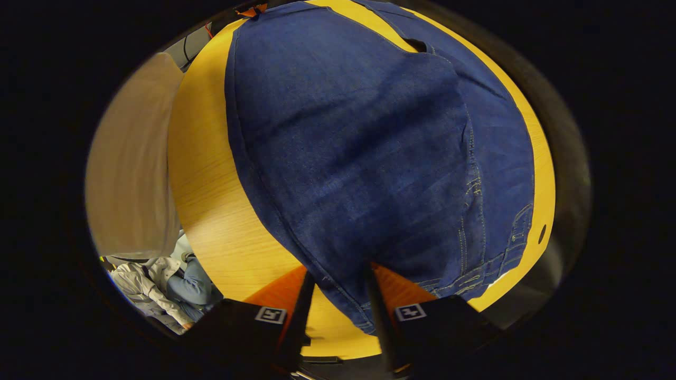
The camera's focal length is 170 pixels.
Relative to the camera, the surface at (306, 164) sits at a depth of 0.118 meters.
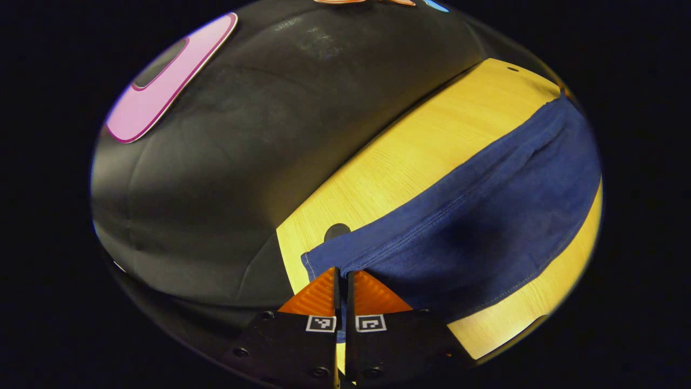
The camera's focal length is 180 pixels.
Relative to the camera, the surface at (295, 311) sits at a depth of 0.074 meters.
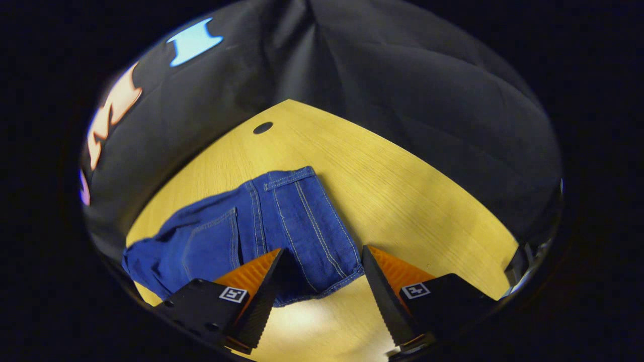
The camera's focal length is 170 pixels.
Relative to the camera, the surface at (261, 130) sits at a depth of 0.378 meters.
